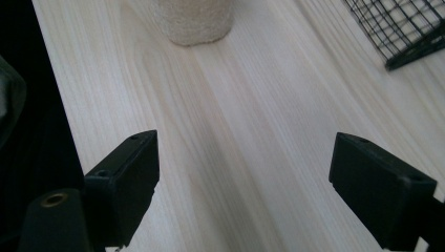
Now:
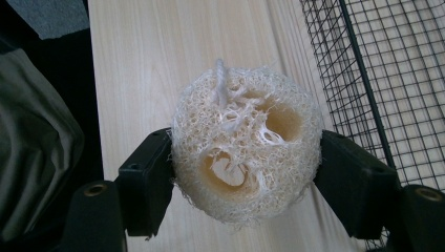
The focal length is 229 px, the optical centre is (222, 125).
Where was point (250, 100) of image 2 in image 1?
out of view
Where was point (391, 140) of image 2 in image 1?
out of view
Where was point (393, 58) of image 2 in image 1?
out of view
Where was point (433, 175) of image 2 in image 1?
out of view
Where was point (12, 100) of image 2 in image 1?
out of view
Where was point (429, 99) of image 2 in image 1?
out of view
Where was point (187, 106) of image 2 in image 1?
moved
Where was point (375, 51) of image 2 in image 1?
out of view
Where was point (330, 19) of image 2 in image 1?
out of view
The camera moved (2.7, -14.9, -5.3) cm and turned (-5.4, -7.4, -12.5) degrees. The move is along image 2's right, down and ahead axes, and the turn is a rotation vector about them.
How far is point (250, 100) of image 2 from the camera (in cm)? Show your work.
Same point in image 1: out of view, so can't triangulate
Depth ≈ 7.1 cm
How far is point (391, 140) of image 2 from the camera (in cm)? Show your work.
Same point in image 1: out of view, so can't triangulate
Depth ≈ 22.5 cm
